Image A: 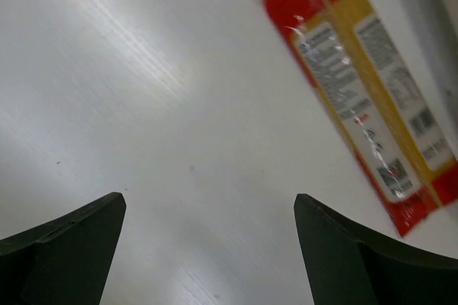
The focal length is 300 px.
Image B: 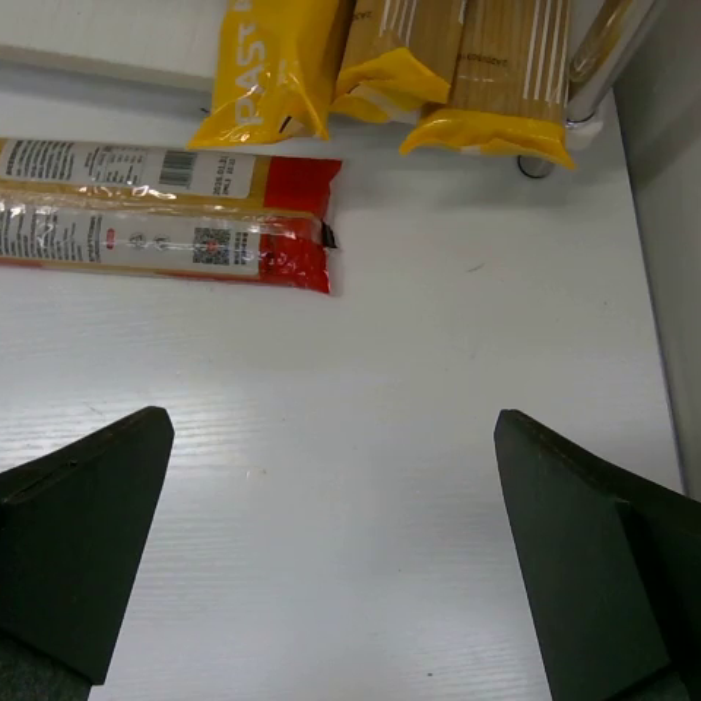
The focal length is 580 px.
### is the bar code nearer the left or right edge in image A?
right

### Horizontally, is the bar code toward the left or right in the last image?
left

